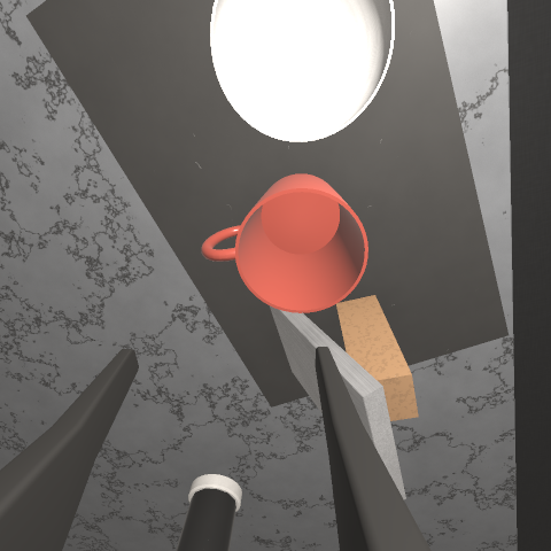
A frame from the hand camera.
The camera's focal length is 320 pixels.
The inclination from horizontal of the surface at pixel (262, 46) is 0°.
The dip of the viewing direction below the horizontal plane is 65°.
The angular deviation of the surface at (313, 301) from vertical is 2°.
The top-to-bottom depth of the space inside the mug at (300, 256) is 11.6 cm.
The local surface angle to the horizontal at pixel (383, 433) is 25°.
